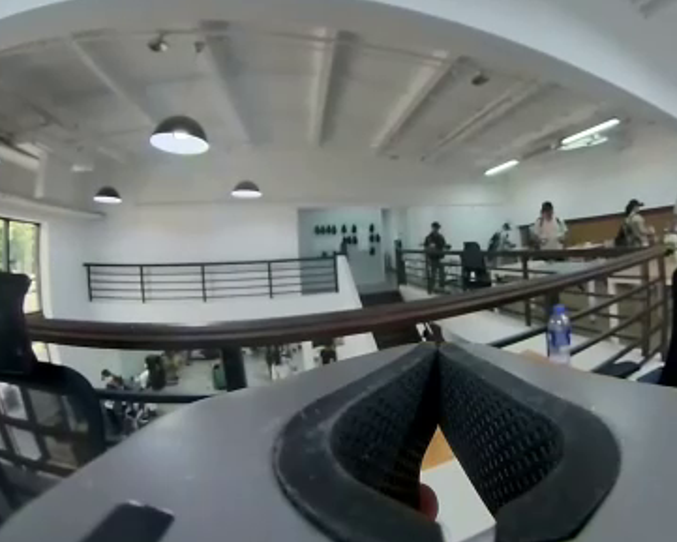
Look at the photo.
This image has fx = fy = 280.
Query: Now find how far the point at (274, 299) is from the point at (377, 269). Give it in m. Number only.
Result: 2.32
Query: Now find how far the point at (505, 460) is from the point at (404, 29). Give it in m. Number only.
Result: 1.42
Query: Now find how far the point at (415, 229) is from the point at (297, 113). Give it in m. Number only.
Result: 3.38
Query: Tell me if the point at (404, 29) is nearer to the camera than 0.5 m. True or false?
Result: false
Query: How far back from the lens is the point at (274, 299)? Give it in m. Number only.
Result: 6.21
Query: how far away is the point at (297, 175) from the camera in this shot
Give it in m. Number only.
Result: 6.08
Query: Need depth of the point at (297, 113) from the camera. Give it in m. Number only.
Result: 4.81
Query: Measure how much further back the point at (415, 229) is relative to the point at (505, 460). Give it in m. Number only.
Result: 5.85
